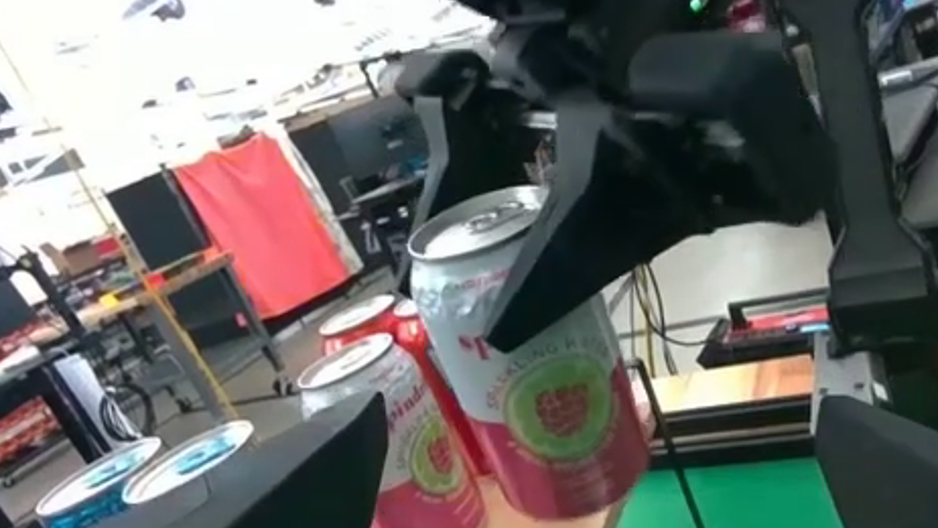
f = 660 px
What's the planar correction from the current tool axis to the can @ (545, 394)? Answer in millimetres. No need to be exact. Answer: Shift 10 mm left and 56 mm down.
